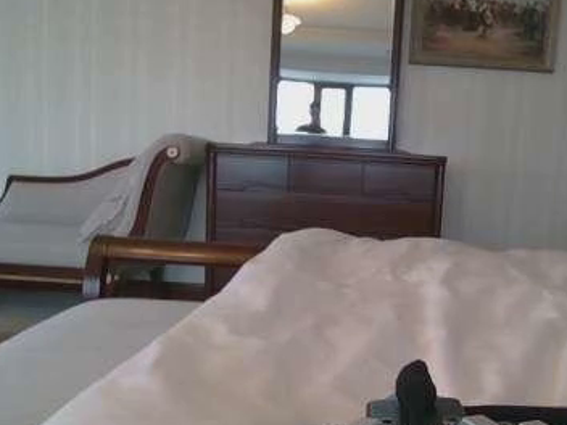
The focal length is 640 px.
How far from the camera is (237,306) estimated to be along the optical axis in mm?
722

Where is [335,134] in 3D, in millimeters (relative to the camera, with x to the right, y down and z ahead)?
(300, -431, 3581)

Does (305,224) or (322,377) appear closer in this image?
(322,377)

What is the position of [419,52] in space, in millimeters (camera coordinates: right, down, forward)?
(755, -882, 3511)

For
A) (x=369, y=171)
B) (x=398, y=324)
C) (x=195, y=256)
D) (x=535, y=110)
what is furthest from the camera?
(x=535, y=110)

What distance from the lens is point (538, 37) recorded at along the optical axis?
11.266 ft

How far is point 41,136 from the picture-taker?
12.449 feet

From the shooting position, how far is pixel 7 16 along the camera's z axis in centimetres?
376.7

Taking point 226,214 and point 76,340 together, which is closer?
point 76,340

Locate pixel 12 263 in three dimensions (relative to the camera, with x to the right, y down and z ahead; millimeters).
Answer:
(-1205, 236, 3041)

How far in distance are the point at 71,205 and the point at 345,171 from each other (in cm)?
151.1

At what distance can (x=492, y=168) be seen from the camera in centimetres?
351.6

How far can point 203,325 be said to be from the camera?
609mm

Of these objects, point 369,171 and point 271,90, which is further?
point 271,90

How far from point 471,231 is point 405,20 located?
1224 millimetres

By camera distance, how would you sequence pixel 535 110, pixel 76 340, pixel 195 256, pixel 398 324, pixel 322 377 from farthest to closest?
pixel 535 110 > pixel 195 256 > pixel 76 340 > pixel 398 324 > pixel 322 377

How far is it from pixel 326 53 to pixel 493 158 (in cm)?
109.8

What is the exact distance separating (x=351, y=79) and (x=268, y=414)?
326.5 cm

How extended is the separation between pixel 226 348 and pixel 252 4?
3.301 metres

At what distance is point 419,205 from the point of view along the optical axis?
3.085 m

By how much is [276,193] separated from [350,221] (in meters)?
0.385

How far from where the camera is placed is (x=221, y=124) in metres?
3.677

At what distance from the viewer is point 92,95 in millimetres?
3749
